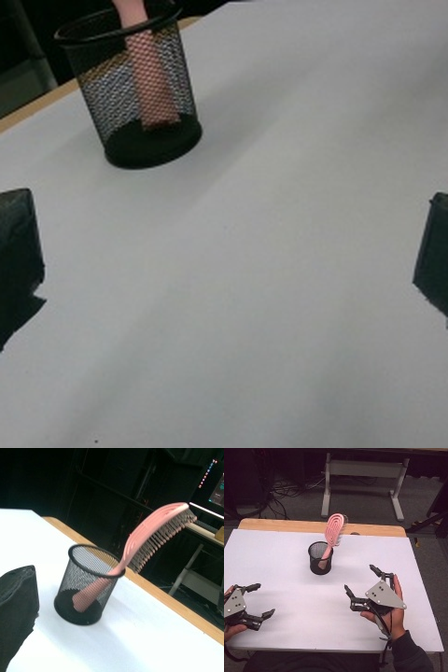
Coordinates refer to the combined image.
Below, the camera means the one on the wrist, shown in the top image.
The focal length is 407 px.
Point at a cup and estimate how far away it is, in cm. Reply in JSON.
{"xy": [133, 90], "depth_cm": 28.0}
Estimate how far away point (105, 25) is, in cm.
31.1
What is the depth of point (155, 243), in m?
0.244
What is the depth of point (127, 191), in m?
0.295
